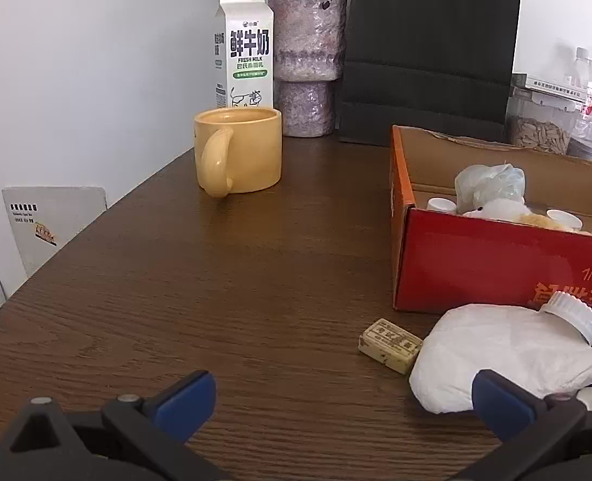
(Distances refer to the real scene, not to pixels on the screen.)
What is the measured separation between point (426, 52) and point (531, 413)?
57.5 centimetres

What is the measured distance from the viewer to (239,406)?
18.8 cm

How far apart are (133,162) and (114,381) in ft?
2.454

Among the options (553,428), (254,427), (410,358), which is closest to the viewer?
(553,428)

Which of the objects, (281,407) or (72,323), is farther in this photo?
(72,323)

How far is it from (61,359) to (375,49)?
55.9 centimetres

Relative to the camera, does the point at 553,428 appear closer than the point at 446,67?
Yes

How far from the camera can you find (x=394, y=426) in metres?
0.174

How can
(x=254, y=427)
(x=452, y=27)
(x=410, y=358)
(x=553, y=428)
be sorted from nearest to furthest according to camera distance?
(x=553, y=428), (x=254, y=427), (x=410, y=358), (x=452, y=27)

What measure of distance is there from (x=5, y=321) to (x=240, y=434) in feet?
0.679

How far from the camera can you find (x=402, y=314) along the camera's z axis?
0.247m

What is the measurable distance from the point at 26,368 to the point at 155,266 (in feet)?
0.427

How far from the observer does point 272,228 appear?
0.355 metres

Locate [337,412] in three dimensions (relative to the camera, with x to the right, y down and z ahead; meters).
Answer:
(0.019, 0.083, 0.183)

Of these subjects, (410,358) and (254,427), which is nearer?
(254,427)

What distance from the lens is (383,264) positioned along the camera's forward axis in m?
0.302

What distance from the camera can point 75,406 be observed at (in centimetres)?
18.1

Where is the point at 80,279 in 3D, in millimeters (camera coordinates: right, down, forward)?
(-171, 27, 286)

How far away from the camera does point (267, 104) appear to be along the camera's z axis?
58.7 centimetres

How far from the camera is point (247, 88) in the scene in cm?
56.3

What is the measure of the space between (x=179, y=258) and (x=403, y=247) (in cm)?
17.8

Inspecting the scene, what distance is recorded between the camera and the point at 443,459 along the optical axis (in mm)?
154

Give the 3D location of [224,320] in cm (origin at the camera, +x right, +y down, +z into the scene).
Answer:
(-4.5, 4.9, 24.6)
